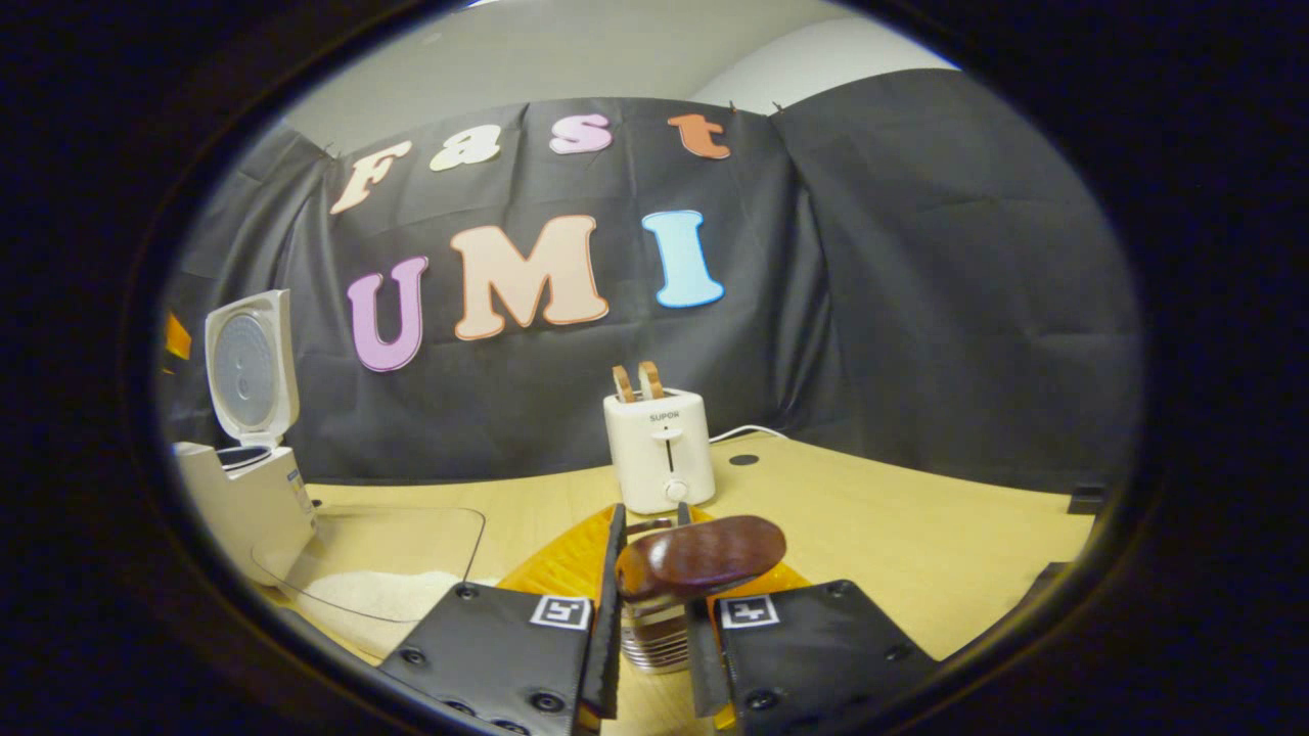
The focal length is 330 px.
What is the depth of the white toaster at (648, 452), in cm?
40.4
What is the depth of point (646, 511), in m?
0.384
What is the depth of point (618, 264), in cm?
74.5
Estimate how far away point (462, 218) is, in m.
0.646
